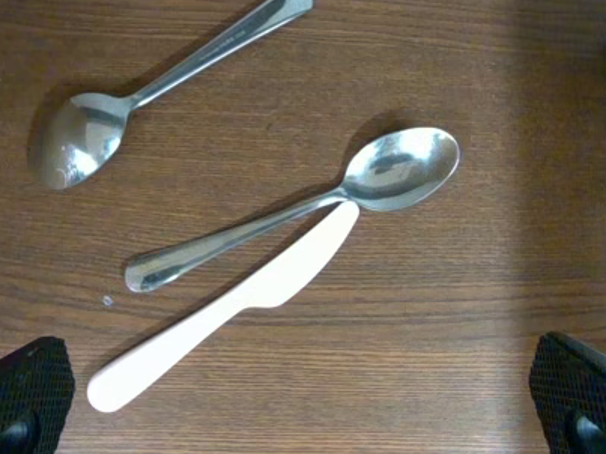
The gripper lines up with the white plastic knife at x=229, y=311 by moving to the left.
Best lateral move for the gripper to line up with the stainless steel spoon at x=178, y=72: left.
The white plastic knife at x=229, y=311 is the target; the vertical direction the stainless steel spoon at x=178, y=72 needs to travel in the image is down.
